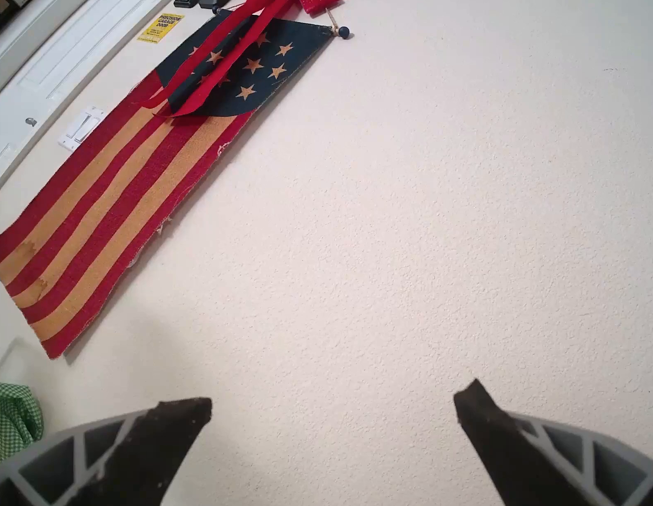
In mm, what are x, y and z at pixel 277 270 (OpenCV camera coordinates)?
(-65, 20, 526)

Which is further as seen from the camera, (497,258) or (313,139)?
(313,139)

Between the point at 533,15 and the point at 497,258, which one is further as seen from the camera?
the point at 533,15

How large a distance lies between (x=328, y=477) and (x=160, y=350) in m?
0.282

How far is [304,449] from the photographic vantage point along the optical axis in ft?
1.338

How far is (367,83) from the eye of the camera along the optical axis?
638 mm

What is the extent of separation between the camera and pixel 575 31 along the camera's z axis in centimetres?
57.4

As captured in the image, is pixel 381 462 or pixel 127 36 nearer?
pixel 381 462

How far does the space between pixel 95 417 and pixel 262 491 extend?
0.890ft

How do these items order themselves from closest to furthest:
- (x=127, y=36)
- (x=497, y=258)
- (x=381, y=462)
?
(x=381, y=462), (x=497, y=258), (x=127, y=36)

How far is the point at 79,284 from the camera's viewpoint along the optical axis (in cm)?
62.1

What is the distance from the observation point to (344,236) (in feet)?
1.703

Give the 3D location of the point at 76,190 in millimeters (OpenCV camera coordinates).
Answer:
(-470, -124, 732)

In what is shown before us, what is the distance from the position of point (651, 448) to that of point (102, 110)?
1077 mm

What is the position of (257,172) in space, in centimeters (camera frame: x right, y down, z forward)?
(-10.5, -12.6, 61.8)

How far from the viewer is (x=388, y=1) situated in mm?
728

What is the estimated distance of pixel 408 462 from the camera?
372mm

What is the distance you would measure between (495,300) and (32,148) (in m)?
1.037

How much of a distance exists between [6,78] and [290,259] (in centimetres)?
163.7

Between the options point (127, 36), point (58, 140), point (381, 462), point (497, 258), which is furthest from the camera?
point (127, 36)

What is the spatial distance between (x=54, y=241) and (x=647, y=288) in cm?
88.8

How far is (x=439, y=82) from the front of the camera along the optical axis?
59.6cm

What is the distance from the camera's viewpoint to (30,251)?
2.273 ft
